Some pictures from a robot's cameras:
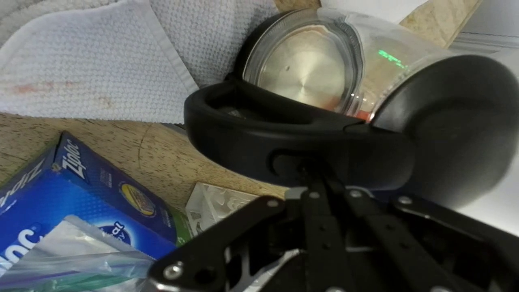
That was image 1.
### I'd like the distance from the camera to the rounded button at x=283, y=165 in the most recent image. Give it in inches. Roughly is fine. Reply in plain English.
7 inches.

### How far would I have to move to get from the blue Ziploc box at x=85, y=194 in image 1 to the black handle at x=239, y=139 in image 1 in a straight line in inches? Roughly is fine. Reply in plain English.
~5 inches

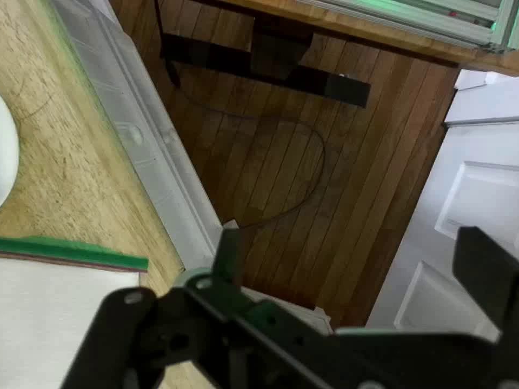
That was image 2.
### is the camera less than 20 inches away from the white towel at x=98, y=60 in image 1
Yes.

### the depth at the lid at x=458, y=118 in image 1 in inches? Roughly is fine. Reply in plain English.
Estimated at 7 inches.

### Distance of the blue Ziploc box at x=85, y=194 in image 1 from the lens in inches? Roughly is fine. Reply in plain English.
I'd estimate 9 inches.

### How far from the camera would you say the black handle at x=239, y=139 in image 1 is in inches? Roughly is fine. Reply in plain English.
7 inches from the camera.

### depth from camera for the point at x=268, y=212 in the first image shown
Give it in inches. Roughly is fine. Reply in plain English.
5 inches from the camera.

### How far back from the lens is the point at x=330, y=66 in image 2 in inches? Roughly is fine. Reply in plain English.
Looks like 50 inches.

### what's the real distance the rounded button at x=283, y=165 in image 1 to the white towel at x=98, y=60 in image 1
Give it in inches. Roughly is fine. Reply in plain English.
About 7 inches apart.

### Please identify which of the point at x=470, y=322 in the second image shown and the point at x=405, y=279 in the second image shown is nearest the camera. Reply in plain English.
That's the point at x=470, y=322 in the second image shown.

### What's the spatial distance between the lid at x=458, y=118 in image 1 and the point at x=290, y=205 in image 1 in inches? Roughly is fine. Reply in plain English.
I get 5 inches.

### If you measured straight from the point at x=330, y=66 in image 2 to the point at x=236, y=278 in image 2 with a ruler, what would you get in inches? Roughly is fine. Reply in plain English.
It comes to 49 inches.

